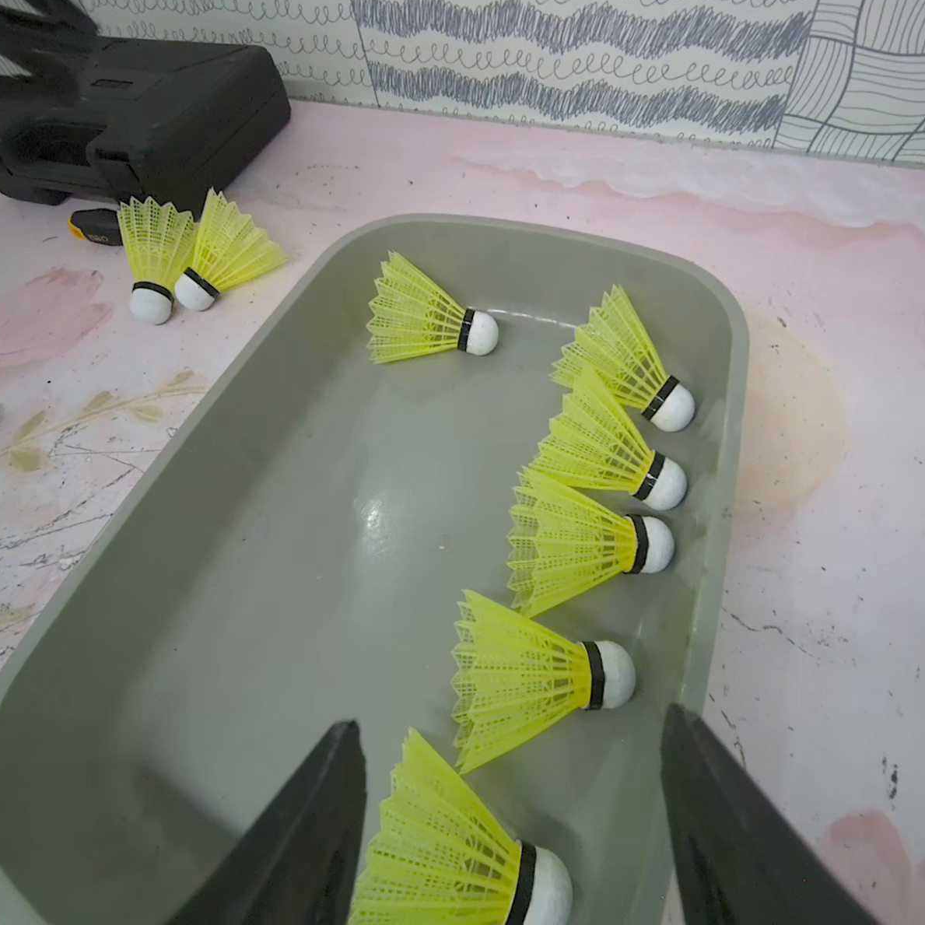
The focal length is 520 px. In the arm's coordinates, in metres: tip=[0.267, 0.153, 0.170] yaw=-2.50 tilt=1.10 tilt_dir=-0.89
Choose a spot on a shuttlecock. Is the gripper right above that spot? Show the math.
Shuttlecock: at (446, 864)
Where the gripper would land: (536, 810)
Offset right in the picture ≈ -0.030 m
Offset up in the picture ≈ -0.016 m
Picture right, in the arm's axes = (cos(yaw), sin(yaw)) = (cos(-2.50), sin(-2.50)) = (-0.801, -0.598)
Picture up, in the arm's axes = (-sin(yaw), cos(yaw)) = (0.598, -0.801)
Move = offset right · picture right + offset up · picture up = -0.030 · (-0.801, -0.598) + (-0.016) · (0.598, -0.801) = (0.014, 0.031) m
New position = tip + move = (0.267, 0.153) + (0.014, 0.031) = (0.281, 0.184) m
Length of the move = √(0.014² + 0.031²) = 0.034 m
Lined up (within 0.02 m)? 0.034 ≥ 0.02, so no
